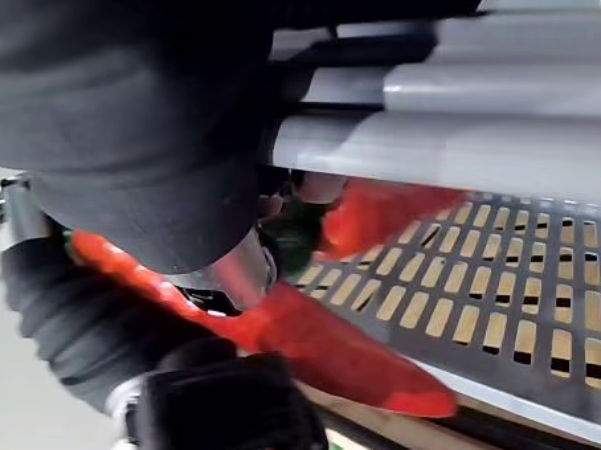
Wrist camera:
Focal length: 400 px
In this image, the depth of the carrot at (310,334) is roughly 19 cm.
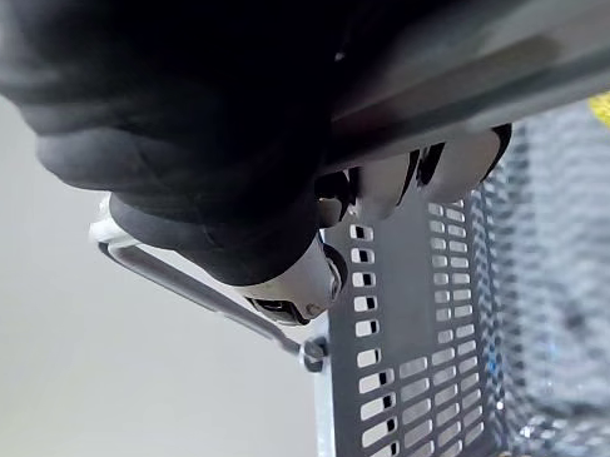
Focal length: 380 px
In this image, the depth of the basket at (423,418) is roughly 23 cm.
